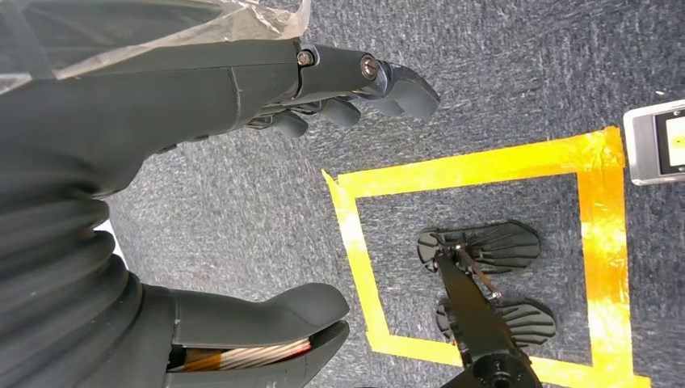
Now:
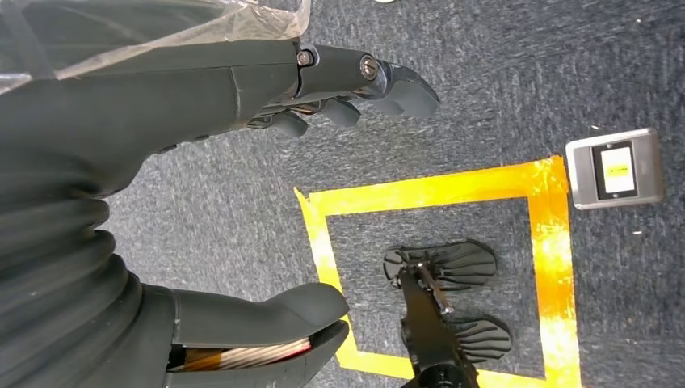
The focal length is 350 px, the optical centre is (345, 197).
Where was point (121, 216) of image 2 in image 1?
[149, 203]
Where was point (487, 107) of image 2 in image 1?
[532, 76]
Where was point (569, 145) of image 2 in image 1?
[627, 114]
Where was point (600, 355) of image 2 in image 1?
[656, 341]
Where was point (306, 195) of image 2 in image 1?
[335, 177]
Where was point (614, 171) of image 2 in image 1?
[680, 142]
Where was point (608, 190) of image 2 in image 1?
[673, 163]
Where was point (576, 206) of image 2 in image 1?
[633, 182]
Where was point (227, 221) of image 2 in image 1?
[254, 205]
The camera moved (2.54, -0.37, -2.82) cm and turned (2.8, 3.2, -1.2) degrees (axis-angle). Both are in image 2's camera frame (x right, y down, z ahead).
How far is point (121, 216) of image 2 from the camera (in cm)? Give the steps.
Same point in image 1: (149, 203)
Lens distortion: small
With the camera's turn undone = (149, 203) rotated by (-2.8, -3.2, 1.2) degrees = (122, 216)
Shift in x = 122 - 121 = 1 px, too small to triangulate
Estimated depth ≈ 128.2 cm
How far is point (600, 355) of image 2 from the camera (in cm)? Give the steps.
Same point in image 1: (656, 341)
Lens distortion: small
With the camera's turn undone = (656, 341) rotated by (-2.8, -3.2, 1.2) degrees = (626, 360)
Shift in x = 626 - 600 = 26 px
Pixels from centre = 626 - 345 = 281 px
Depth = (focal length * move right - pixels from centre * move ahead) / shift = (350 * 2.54 - 281 * (-2.82)) / 26 = (889 - (-792.42)) / 26 = 1681.42 / 26 = 64.7 cm
